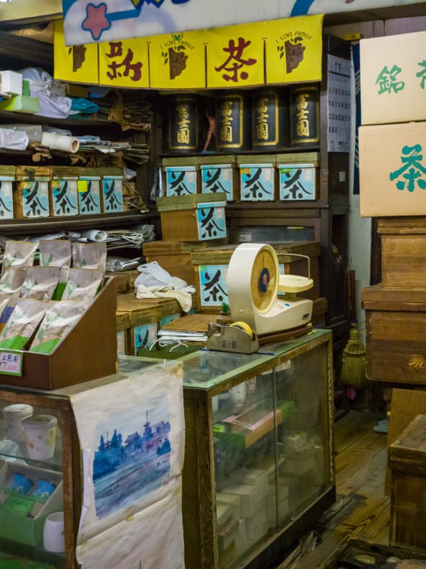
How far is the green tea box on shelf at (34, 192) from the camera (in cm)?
546.5
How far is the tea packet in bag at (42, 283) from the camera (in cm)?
263.5
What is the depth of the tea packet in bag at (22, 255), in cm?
284.0
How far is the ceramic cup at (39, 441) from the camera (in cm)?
254.1
